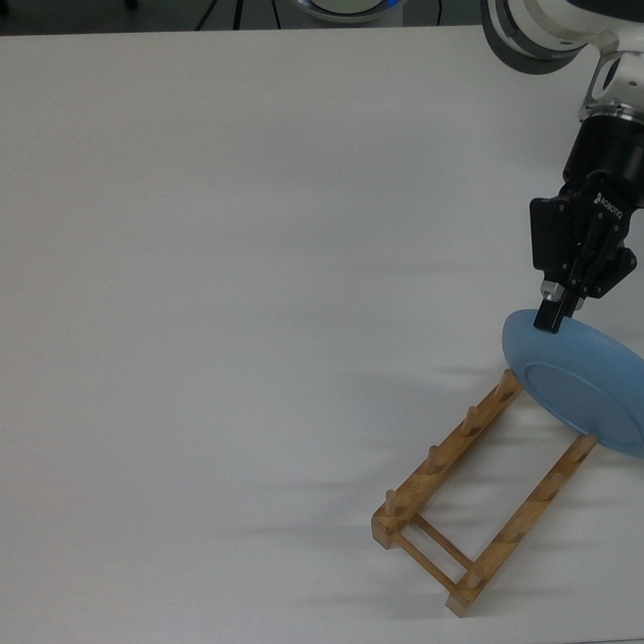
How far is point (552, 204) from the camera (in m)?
0.62
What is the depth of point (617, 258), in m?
0.69
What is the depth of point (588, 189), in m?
0.64
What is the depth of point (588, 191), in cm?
64.0
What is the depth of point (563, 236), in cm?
62.8
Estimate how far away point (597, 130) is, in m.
0.65
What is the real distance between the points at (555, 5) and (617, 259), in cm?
21.5
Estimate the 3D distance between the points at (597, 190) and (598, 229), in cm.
3.2
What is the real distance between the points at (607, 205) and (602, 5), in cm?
15.6
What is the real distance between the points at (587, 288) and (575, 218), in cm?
6.0
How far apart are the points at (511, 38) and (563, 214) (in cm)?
19.9
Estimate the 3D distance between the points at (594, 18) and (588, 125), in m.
0.08
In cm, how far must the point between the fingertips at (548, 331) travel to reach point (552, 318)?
1.5
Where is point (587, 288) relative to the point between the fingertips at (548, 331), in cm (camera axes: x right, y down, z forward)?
3.2, -3.6, 0.3
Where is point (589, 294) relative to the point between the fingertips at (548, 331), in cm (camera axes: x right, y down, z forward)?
3.7, -3.1, 1.5
